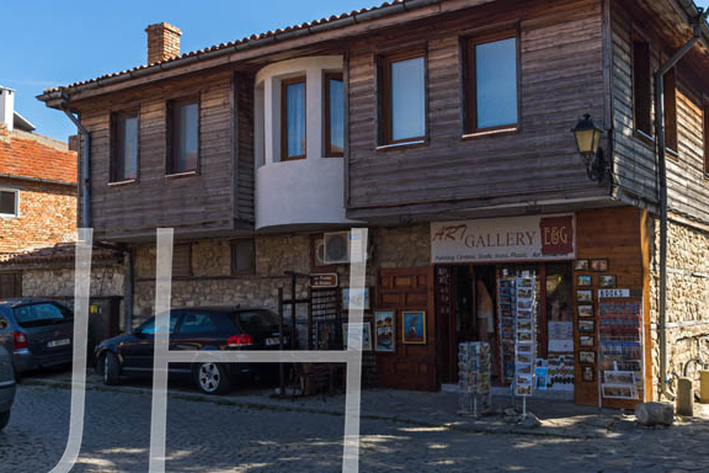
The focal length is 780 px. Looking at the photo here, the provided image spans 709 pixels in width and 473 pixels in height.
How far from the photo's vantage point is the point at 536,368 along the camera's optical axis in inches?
469

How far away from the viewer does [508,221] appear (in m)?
12.6

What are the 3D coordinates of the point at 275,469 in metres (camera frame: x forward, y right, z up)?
(8.23, -0.82, -2.42)

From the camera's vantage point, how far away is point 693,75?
1533 cm

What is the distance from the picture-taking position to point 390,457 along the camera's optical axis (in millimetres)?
8869

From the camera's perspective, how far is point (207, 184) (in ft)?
51.3

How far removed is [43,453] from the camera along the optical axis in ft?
29.6

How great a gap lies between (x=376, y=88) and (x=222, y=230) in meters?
4.33

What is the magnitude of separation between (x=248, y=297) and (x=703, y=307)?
361 inches

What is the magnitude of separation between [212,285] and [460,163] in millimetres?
7085

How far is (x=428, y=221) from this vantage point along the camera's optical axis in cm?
1338

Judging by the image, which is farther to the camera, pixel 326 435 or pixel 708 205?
pixel 708 205

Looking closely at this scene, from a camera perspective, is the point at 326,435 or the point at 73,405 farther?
the point at 73,405

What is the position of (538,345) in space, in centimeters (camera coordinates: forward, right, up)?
(1308, 308, -182)

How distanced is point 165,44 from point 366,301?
28.8 feet

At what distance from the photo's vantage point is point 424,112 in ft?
42.4

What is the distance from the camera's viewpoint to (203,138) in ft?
51.8

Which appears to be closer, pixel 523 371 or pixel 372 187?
pixel 523 371

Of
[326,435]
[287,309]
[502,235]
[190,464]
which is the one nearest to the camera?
[190,464]

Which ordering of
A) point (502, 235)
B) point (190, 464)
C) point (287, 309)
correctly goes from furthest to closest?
1. point (287, 309)
2. point (502, 235)
3. point (190, 464)

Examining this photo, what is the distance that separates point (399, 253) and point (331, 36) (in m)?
3.99

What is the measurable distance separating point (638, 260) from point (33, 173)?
76.3 ft

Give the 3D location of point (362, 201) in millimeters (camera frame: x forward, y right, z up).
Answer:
(13370, 139, 605)
